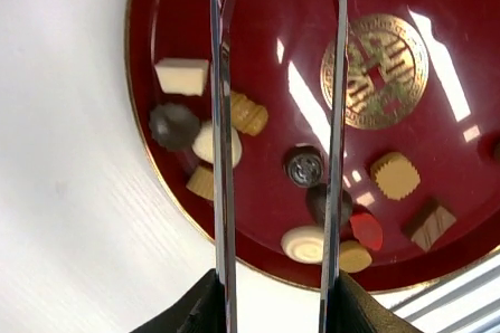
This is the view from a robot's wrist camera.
A person stands in front of the camera, facing it. Which of their hands, left or right, is farther from the red plate @ (472, 19)?
Right.
Turning the image 90 degrees counterclockwise, in which half would the red plate @ (472, 19) land, top or bottom?
Top.
